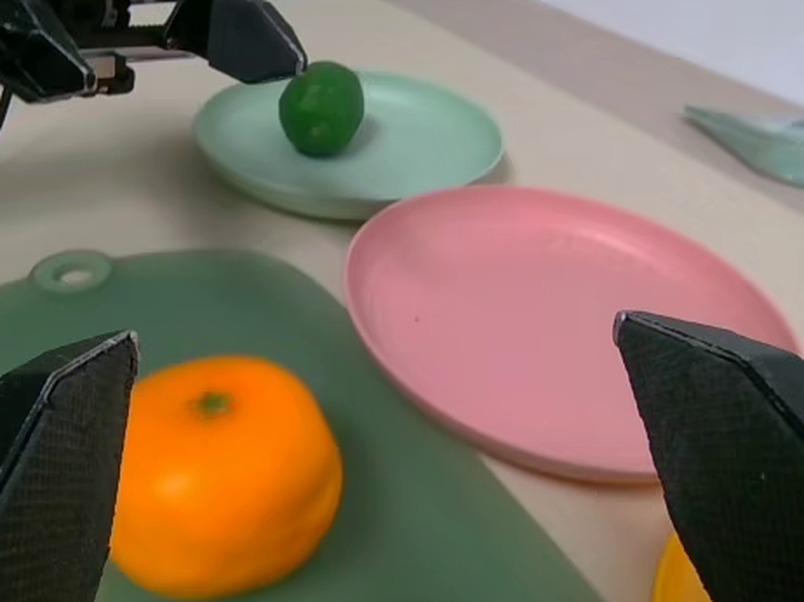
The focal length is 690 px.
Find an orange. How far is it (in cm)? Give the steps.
Position in the image: (232, 465)
Edge pixels: (215, 598), (247, 356)
Size in the image = sqrt((247 - 215)^2 + (598 - 356)^2) = 244 px
Physical size: about 6.8 cm
Distance from the camera = focal length * physical size / size in the image = 690 * 6.8 / 244 = 19.2 cm
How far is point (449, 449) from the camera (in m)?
0.26
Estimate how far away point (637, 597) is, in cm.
21.5
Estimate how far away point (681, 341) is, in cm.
8.5
